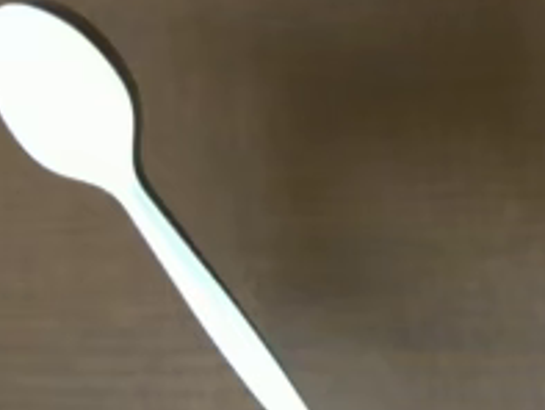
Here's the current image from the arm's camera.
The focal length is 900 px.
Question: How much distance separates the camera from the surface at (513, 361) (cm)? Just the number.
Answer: 27.1

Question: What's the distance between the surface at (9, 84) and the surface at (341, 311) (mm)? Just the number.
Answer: 133

